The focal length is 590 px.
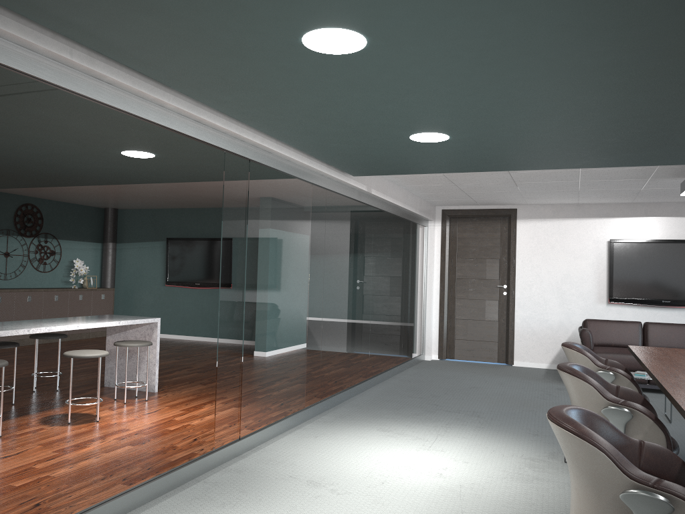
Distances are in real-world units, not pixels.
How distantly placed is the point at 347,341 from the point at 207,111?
2910 mm

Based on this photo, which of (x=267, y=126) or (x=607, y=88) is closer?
(x=607, y=88)

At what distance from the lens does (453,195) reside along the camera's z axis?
7.41 m

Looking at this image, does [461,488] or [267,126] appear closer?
[461,488]

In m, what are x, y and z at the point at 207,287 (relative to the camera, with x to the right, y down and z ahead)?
(-2.23, 0.50, 9.78)

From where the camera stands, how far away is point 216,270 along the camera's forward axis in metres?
9.73

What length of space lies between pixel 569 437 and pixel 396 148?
2.74 meters

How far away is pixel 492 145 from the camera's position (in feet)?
12.8

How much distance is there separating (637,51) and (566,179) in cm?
389

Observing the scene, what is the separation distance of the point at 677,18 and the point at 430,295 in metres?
6.56

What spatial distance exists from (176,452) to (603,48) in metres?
3.25

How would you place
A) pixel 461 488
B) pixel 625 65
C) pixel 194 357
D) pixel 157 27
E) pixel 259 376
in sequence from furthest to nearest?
pixel 194 357 > pixel 259 376 > pixel 461 488 > pixel 625 65 > pixel 157 27

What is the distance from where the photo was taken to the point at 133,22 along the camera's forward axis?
213cm

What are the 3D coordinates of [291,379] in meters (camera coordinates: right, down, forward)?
(-0.38, 0.92, 4.44)

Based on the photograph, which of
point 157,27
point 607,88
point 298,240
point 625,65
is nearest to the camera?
point 157,27

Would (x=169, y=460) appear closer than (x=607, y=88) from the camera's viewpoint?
No

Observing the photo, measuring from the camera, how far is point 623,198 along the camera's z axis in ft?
23.6

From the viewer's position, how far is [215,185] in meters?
7.38

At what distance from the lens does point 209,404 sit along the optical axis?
5146mm

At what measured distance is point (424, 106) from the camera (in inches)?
121

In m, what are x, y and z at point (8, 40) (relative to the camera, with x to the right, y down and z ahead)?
(-1.22, -0.79, 2.17)

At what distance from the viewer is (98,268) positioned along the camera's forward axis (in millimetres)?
10454

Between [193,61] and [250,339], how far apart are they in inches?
75.8
